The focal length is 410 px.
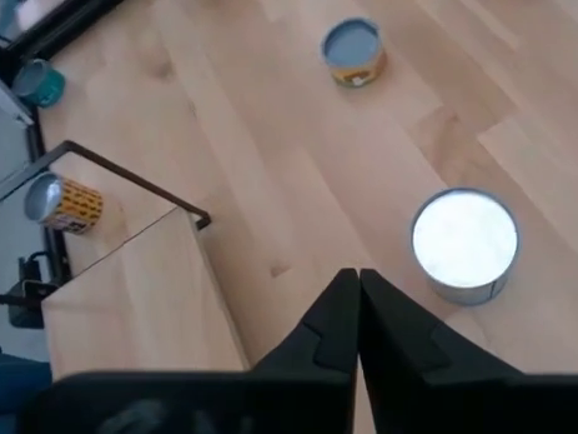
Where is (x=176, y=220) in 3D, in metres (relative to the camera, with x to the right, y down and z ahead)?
(-0.113, 0.004, 0.420)

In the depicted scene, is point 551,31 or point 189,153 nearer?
point 551,31

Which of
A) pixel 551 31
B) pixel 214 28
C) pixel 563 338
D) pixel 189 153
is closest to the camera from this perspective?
pixel 563 338

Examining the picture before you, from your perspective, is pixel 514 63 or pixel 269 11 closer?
pixel 514 63

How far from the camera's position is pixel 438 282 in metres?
0.250

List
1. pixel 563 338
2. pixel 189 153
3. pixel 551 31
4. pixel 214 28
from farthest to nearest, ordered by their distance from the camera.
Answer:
pixel 214 28 → pixel 189 153 → pixel 551 31 → pixel 563 338

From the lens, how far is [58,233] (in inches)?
21.99

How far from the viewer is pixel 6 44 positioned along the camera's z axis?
2.350 ft

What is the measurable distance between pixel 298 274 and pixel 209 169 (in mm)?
175

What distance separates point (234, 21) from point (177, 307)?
37.7cm

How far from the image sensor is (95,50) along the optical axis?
64.8cm

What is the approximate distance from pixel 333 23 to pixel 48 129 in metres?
0.461

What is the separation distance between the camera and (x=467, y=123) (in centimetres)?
36.7

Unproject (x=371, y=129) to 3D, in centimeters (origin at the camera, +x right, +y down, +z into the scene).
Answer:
(8.6, -9.0, 40.8)

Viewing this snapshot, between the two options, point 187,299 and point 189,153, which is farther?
point 189,153

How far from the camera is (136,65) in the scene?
596 millimetres

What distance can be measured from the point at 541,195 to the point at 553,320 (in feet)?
0.338

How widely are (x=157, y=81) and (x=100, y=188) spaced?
163 mm

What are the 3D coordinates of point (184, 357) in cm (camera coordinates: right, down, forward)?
(-9.2, 12.5, 36.8)

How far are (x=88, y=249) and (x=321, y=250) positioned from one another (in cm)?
31.3

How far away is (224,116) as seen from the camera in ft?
1.628

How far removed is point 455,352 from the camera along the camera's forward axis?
5.9 cm

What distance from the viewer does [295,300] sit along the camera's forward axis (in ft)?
1.276
